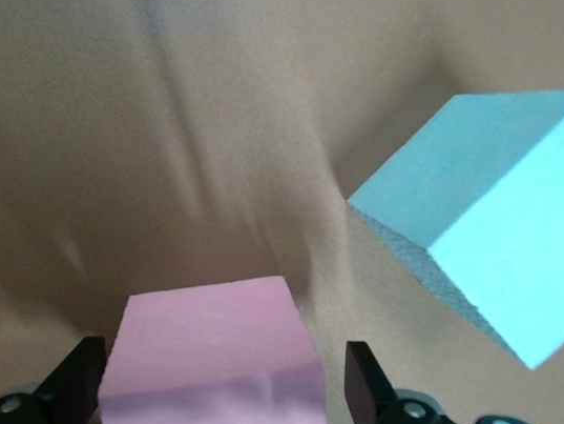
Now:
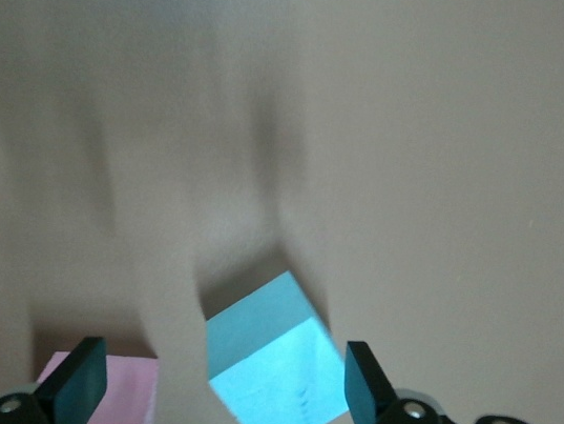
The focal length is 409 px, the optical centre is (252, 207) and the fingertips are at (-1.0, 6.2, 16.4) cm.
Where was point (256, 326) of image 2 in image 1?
[456, 166]
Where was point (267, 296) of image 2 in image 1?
[445, 127]
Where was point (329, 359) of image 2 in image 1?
out of view
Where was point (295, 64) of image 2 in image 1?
out of view
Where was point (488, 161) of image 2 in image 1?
out of view
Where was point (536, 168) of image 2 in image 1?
out of view
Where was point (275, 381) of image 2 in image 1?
[536, 231]
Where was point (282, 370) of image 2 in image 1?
[545, 212]
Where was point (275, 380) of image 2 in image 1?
[536, 229]
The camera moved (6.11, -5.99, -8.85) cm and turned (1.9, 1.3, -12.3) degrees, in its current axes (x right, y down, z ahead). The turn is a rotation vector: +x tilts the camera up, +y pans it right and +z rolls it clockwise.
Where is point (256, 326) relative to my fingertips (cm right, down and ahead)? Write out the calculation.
Match in image 1: (456, 166)
Lens distortion: small
With the camera's turn undone = (456, 166) rotated by (-1.9, -1.3, 12.3) degrees = (447, 223)
Disparity in x = 447 − 256 = 191 px
Pixels from centre = 447 − 252 = 195 px
Depth = (focal length × move right − pixels from centre × move ahead) ÷ disparity = (409 × 6.11 − 195 × (-8.85)) ÷ 191 = (2498.99 − (-1725.75)) ÷ 191 = 4224.74 ÷ 191 = 22.1 cm
Right of the camera = (x − centre x) × depth ÷ focal length = (256 − 252) × 22.1 ÷ 409 = 0.2 cm
Down from the camera = (y − centre y) × depth ÷ focal length = (326 − 207) × 22.1 ÷ 409 = 6.4 cm
From the fingertips = (right, down, depth) − fingertips = (0.2, 6.4, 22.1) − (-1.0, 6.2, 16.4) = (1.2, 0.2, 5.7) cm
Between the fingers? no
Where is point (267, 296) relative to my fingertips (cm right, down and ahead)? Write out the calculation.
Match in image 1: (445, 127)
Lens distortion: small
With the camera's turn undone = (445, 127) rotated by (-1.9, -1.3, 12.3) degrees = (444, 183)
Disparity in x = 444 − 267 = 177 px
Pixels from centre = 444 − 252 = 192 px
Depth = (focal length × move right − pixels from centre × move ahead) ÷ disparity = (409 × 6.11 − 192 × (-8.85)) ÷ 177 = (2498.99 − (-1699.2)) ÷ 177 = 4198.19 ÷ 177 = 23.7 cm
Right of the camera = (x − centre x) × depth ÷ focal length = (267 − 252) × 23.7 ÷ 409 = 0.9 cm
Down from the camera = (y − centre y) × depth ÷ focal length = (296 − 207) × 23.7 ÷ 409 = 5.2 cm
From the fingertips = (right, down, depth) − fingertips = (0.9, 5.2, 23.7) − (-1.0, 6.2, 16.4) = (1.9, -1.0, 7.3) cm
Between the fingers? no
